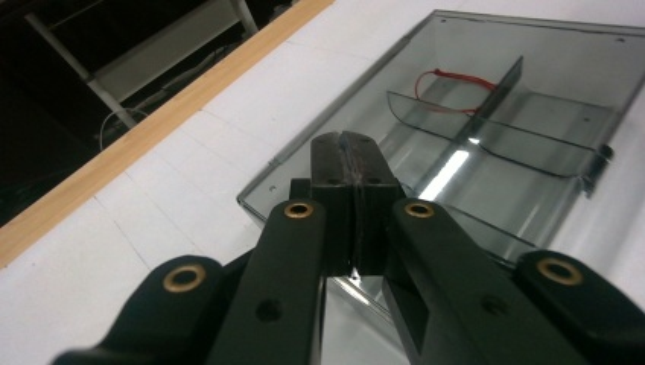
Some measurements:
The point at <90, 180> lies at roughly 0.336 m from the camera.
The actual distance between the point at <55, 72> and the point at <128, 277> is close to 1.402 m.
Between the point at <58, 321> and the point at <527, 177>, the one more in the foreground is the point at <527, 177>.
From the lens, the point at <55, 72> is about 1.214 m away.
